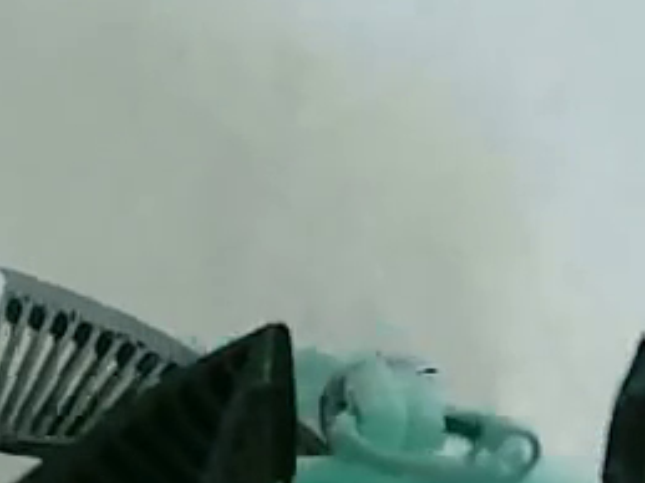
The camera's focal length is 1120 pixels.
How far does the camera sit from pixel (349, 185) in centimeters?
Along the camera's viewing axis, pixel (349, 185) is 36.0 centimetres out.
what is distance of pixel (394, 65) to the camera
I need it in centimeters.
Seen from the camera, pixel (394, 65) lies at a depth of 37.5 centimetres.
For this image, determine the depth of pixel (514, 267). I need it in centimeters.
The camera is separated from pixel (514, 267) by 36.0 centimetres.
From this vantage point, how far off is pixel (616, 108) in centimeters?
In camera coordinates, pixel (616, 108) has a depth of 38.2 centimetres.
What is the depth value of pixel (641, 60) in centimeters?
The camera is separated from pixel (641, 60) by 38.9 centimetres.
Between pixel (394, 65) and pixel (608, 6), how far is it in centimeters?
The distance of pixel (608, 6) from pixel (394, 65) is about 8.4 centimetres.
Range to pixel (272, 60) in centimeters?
The z-distance from the camera to pixel (272, 60) is 37.0 centimetres.
